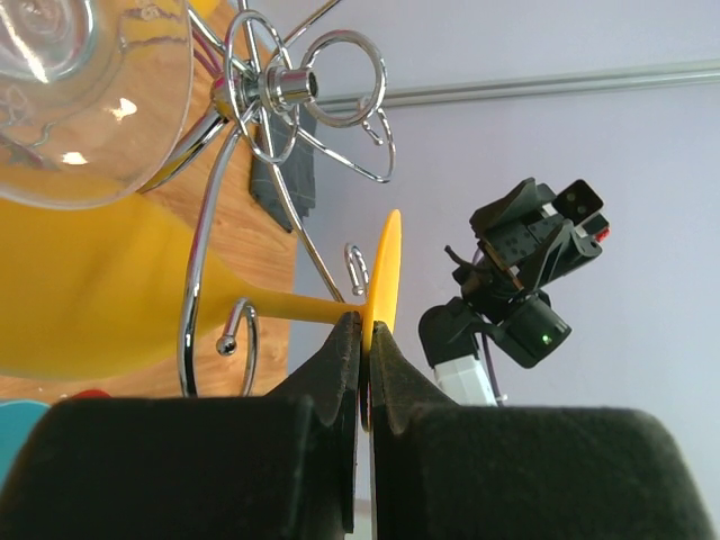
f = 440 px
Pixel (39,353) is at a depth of 130 millimeters.
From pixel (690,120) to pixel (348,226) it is 665 millimeters.
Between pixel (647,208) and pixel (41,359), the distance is 893 millimeters.
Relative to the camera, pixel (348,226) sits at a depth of 950 millimeters.
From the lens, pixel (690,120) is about 775 millimeters away.
